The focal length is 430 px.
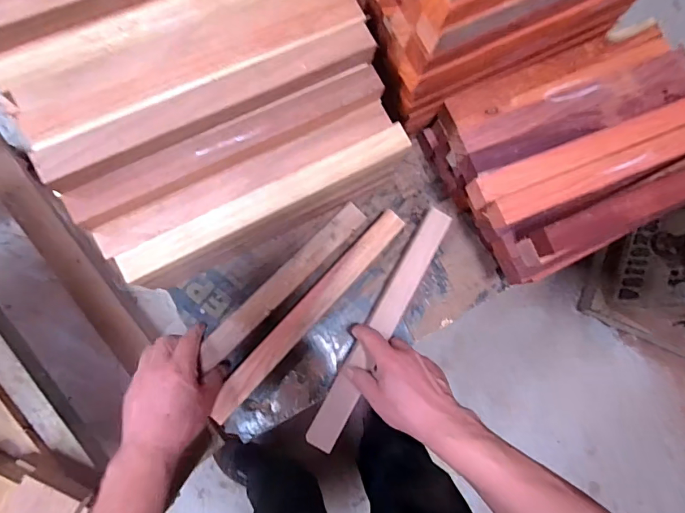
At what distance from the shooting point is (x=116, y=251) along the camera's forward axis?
42.2 cm

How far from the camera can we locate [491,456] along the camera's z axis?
381mm

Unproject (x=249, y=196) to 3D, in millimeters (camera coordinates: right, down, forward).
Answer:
(-96, -62, 446)

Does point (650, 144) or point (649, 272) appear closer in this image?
point (650, 144)

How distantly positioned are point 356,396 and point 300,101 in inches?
13.21

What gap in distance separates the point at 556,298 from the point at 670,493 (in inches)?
26.56

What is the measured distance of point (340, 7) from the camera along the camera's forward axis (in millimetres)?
426

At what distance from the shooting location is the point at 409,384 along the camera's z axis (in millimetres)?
435

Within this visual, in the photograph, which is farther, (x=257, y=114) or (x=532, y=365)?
(x=532, y=365)

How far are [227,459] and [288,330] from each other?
2.667 ft

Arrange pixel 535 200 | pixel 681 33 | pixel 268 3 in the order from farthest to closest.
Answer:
pixel 681 33 → pixel 535 200 → pixel 268 3

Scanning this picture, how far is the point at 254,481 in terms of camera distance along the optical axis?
105.7 cm

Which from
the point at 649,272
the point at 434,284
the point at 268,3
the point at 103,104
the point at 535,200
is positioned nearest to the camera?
the point at 103,104

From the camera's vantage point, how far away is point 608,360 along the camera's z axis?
4.344ft

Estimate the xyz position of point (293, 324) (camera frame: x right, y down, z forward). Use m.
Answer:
(-0.059, 0.082, 0.523)

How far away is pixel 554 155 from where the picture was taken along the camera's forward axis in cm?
49.8

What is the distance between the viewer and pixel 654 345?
132.2cm

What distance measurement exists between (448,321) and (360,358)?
0.13 m

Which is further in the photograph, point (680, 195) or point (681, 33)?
point (681, 33)

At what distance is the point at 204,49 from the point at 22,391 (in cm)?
44.0

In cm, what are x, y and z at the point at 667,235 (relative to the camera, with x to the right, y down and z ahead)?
(85.3, -5.5, 112.9)

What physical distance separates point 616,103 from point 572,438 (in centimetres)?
111.9

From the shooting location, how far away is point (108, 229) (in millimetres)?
416
